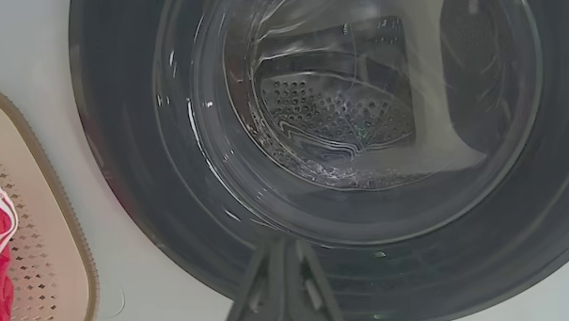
Determine whether the point at (132, 121) is positioned at a distance of less than 16 centimeters from the camera. Format: JSON
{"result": false}
Determine whether the point at (206, 244) is positioned at a distance of less than 86 centimeters from the camera. Format: JSON
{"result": true}
Determine whether the point at (29, 80) is positioned at a distance of less than 20 centimeters from the camera. Format: JSON
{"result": false}
